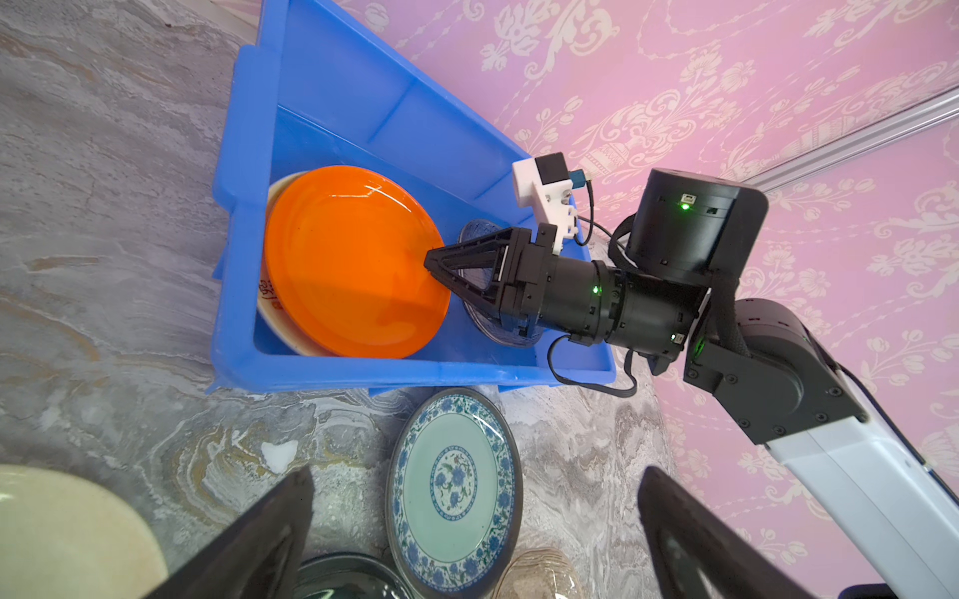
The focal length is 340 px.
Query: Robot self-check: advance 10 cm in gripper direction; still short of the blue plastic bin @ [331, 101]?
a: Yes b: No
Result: a: Yes
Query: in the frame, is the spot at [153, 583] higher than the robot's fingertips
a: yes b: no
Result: b: no
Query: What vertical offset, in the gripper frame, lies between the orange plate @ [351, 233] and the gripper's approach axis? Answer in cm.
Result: up 0.6 cm
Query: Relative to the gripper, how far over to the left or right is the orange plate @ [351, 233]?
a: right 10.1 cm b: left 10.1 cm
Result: b: left 10.1 cm
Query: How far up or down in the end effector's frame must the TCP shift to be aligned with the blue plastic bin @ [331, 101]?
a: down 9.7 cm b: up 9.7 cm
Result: b: up 9.7 cm
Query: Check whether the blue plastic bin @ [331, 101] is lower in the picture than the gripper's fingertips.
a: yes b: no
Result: b: no
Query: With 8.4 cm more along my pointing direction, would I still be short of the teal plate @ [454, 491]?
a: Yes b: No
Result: a: Yes
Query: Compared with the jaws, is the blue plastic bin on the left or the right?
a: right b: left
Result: b: left
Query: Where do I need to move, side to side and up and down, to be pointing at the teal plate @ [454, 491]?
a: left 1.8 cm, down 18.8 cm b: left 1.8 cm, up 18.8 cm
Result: a: left 1.8 cm, down 18.8 cm
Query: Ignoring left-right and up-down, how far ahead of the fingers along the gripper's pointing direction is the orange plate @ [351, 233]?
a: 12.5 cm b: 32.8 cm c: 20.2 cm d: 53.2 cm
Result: c: 20.2 cm
